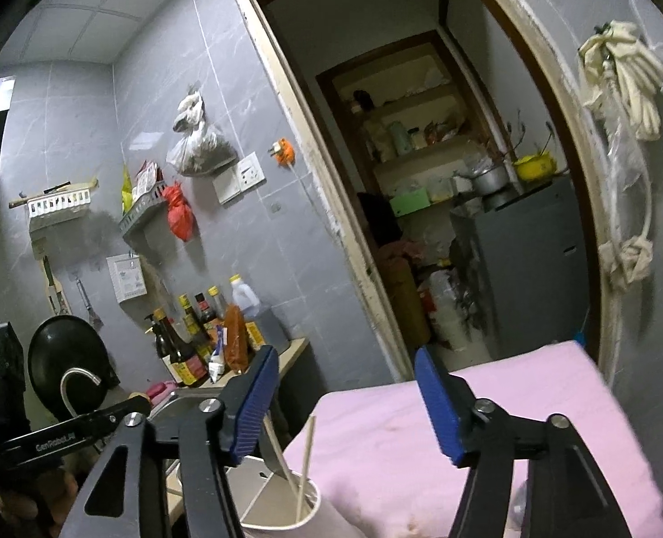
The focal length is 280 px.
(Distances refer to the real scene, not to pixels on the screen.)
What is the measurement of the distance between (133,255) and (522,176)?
1.571 meters

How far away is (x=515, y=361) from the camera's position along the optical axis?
0.341 metres

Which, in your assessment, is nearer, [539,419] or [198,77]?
[539,419]

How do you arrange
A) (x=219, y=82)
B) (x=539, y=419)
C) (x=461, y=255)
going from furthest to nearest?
(x=461, y=255), (x=219, y=82), (x=539, y=419)

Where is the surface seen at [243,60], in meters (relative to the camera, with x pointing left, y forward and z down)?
(0.267, 0.621, -0.620)

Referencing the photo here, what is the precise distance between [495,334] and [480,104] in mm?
1427

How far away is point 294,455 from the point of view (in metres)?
0.347

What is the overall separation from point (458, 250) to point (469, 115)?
3.189 ft

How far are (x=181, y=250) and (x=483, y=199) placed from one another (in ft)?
4.306

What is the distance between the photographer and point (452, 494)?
198mm

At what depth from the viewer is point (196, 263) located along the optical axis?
86.7cm

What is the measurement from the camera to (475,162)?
1643mm

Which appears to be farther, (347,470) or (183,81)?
(183,81)

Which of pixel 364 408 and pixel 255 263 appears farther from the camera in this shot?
pixel 255 263

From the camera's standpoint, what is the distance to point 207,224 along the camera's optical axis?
806 mm

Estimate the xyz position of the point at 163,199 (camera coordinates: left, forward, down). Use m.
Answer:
(0.563, 0.785, -0.236)

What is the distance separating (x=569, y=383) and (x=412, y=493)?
0.250 m

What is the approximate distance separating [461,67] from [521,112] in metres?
0.755

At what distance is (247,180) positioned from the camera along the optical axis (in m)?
0.716

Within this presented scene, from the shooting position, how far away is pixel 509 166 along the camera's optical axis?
3.549 feet

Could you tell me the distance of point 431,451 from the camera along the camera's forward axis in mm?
269

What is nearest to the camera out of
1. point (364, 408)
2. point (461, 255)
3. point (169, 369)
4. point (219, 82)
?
point (364, 408)

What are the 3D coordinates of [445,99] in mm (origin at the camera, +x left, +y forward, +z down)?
(-789, 1574, -1209)
